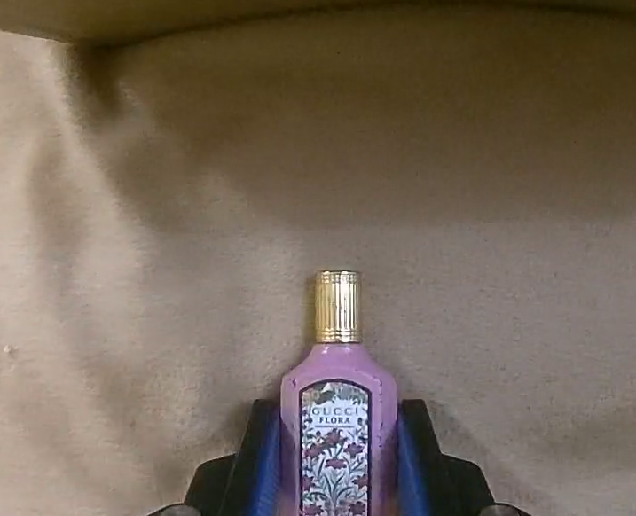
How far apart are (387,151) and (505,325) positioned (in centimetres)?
4.7

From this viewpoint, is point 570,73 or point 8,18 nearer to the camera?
point 8,18

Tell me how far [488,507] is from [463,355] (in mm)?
44

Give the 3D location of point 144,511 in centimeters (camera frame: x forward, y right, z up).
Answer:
(11.7, -4.2, -6.1)

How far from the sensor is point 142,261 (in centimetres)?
12.1

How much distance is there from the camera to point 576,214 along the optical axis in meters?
0.116

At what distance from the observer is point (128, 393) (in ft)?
0.391

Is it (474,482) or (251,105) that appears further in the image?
(251,105)

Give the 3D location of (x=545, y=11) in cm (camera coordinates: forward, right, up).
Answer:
(11.9, 5.6, 6.2)

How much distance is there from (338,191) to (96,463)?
87mm

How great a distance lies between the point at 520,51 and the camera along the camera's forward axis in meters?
0.119

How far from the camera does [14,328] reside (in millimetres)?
122

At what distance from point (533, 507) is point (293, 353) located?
0.067 m

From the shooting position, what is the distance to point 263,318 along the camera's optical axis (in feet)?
0.388

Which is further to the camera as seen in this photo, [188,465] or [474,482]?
[188,465]

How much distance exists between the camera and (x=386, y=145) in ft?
0.391

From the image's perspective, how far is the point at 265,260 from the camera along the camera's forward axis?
119mm

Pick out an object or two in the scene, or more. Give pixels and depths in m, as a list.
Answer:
- pink perfume bottle (339,449): 0.102 m
